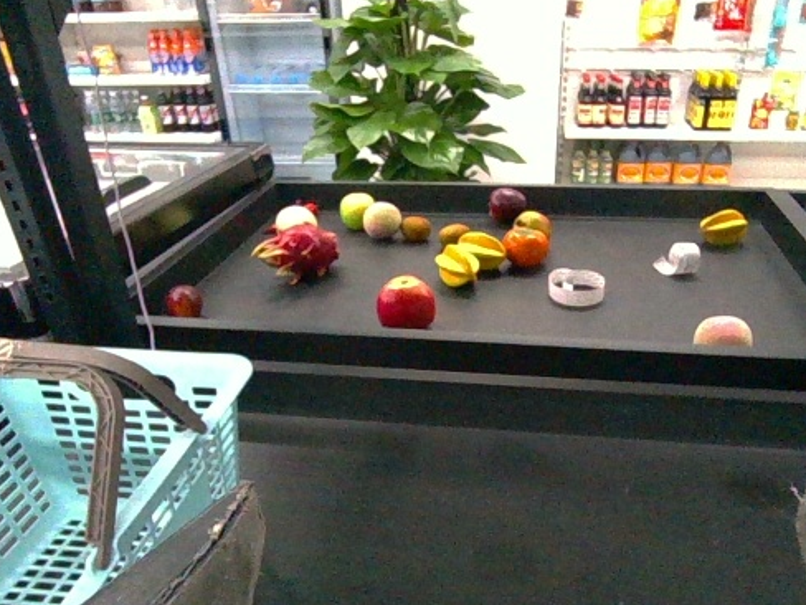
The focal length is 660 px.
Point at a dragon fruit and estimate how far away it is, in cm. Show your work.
Pixel: (304, 250)
Endpoints: (276, 231), (327, 270)
Size in pixels = √((327 − 276)² + (270 − 231)²) = 64 px
Real size ≈ 11.7 cm
Distance = focal length × real size / size in pixels = 660 × 11.7 / 64 = 120.7 cm
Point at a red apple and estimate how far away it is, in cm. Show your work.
Pixel: (407, 300)
Endpoints: (377, 301), (435, 301)
Size in pixels = 435 − 377 = 58 px
Real size ≈ 9.1 cm
Distance = focal length × real size / size in pixels = 660 × 9.1 / 58 = 103.6 cm
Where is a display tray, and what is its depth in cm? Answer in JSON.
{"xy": [770, 300], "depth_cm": 115.6}
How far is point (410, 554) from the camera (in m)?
0.668
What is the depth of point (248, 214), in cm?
142.1
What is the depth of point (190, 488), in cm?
54.6
